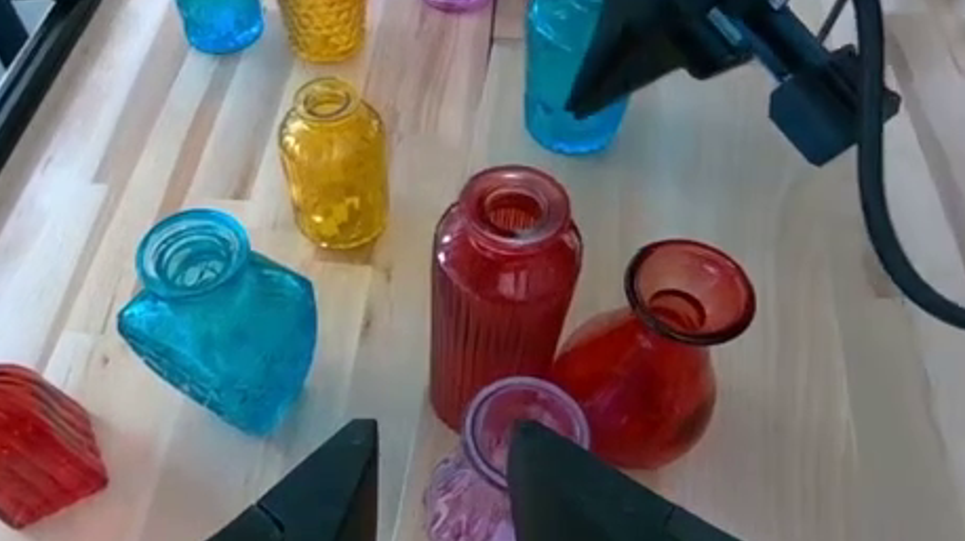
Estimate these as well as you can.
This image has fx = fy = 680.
**Question:** How broad is the yellow vase near 331,133?
**Answer:** Roughly 5.8 cm

**Question:** Range to the pink vase near 466,504?
**Answer:** Roughly 24.2 cm

**Question:** Depth-wise, which is further back, the red vase near 631,365 or the yellow vase near 331,133?
**Answer:** The yellow vase

**Question:** Let me know the length of the yellow vase near 331,133.
**Answer:** Roughly 10.0 cm

